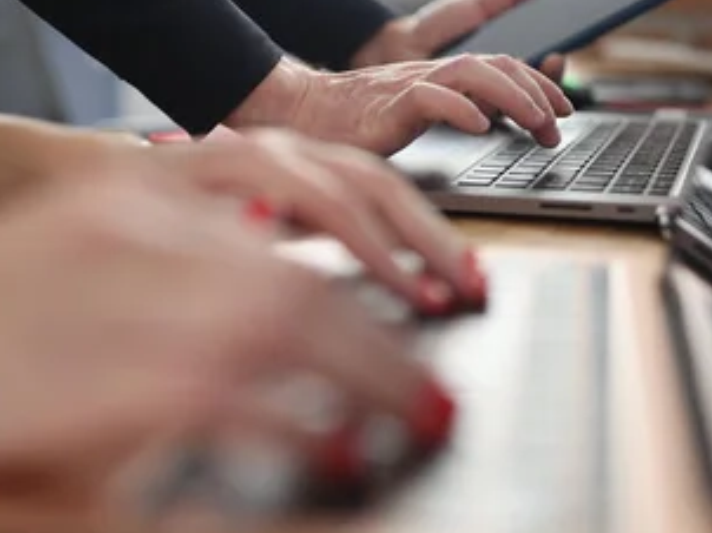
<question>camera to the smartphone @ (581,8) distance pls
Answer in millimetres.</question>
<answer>About 1361 millimetres</answer>
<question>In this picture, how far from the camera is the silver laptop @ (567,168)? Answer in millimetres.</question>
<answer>About 1184 millimetres</answer>
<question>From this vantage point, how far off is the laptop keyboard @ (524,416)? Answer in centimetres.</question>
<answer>About 73.8 centimetres</answer>
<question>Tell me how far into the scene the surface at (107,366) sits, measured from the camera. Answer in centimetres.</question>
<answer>About 65.8 centimetres</answer>
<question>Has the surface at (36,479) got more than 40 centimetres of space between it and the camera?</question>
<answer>Yes</answer>
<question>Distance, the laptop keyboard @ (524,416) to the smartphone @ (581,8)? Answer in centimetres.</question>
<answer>About 67.8 centimetres</answer>
